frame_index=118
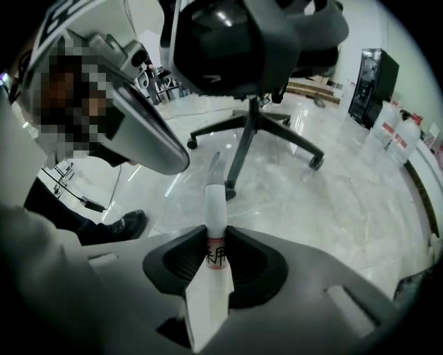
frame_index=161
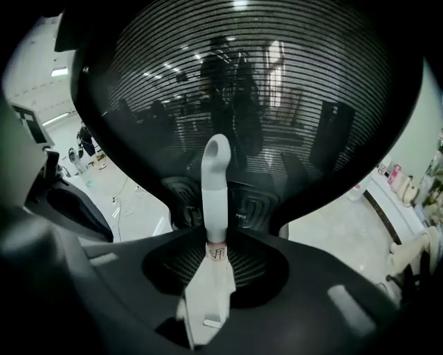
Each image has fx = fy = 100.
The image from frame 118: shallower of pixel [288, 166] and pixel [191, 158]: Pixel [288, 166]
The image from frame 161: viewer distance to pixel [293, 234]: 718 mm
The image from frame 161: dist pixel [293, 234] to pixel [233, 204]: 885 mm
